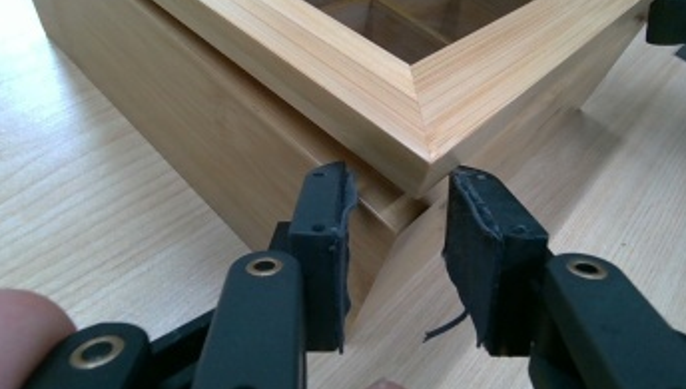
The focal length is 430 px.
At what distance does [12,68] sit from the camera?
220 mm

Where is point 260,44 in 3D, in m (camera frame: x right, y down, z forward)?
(-0.018, -0.033, 0.097)

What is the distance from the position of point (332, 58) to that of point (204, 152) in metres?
0.086

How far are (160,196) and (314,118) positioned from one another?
0.380 ft

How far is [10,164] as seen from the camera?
0.608ft

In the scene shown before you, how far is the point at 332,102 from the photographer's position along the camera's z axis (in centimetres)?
9.0

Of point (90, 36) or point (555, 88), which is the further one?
point (90, 36)

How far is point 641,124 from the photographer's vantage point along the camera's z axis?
0.282m

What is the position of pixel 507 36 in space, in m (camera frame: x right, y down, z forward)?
(0.045, -0.043, 0.116)

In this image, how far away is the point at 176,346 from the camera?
67 mm

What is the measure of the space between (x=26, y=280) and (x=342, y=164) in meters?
0.135

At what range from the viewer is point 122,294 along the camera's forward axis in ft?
0.526

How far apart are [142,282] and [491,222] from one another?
5.43 inches

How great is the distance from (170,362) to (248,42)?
0.069 m

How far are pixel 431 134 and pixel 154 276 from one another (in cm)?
12.8

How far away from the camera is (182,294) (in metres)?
0.164

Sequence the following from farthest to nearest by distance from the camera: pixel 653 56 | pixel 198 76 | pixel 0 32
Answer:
pixel 653 56
pixel 0 32
pixel 198 76

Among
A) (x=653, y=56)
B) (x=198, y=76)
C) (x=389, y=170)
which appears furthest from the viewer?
(x=653, y=56)

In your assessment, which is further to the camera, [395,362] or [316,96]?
[395,362]

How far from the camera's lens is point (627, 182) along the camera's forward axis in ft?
0.804

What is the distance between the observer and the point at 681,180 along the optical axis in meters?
0.255

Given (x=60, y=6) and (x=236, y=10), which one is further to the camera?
(x=60, y=6)

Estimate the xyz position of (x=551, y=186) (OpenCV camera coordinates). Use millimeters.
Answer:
(113, -4, 232)
